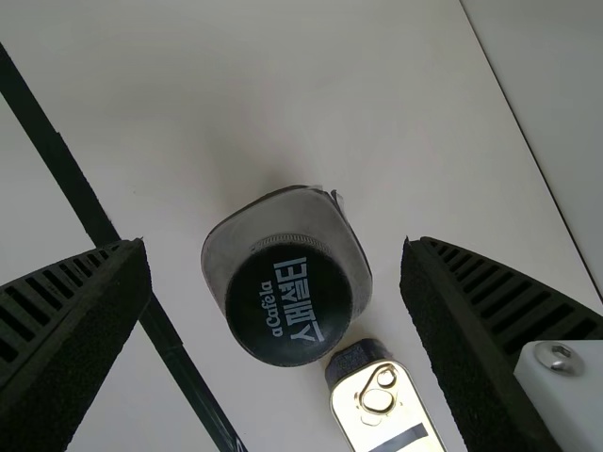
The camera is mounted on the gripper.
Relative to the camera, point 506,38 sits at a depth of 0.250 meters.
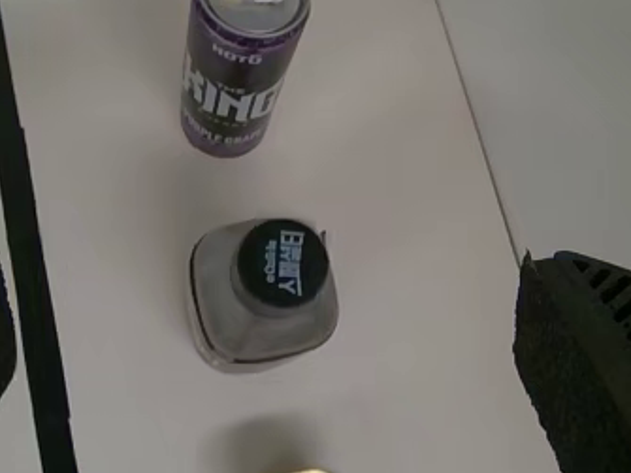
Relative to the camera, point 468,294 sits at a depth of 0.493 meters.
